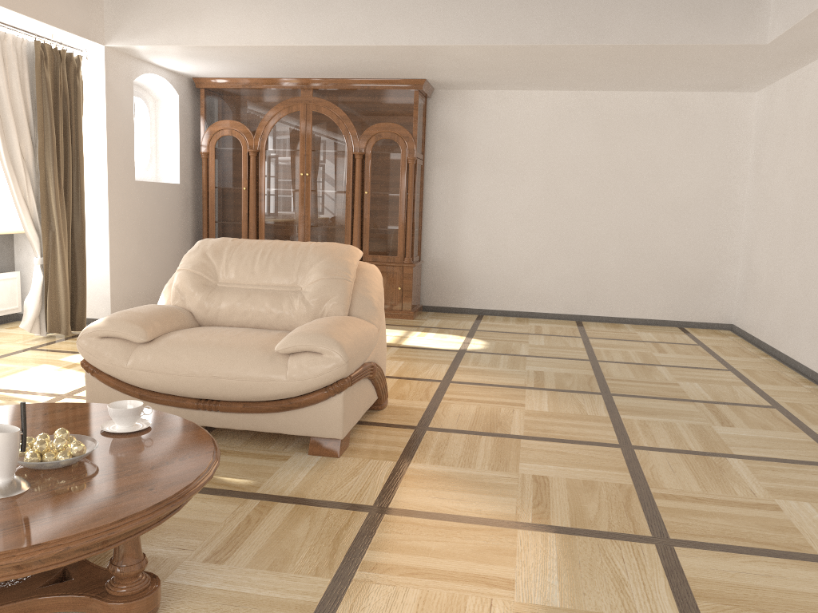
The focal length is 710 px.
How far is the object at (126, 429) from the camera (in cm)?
221.4
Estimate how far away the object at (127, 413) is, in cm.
220.8
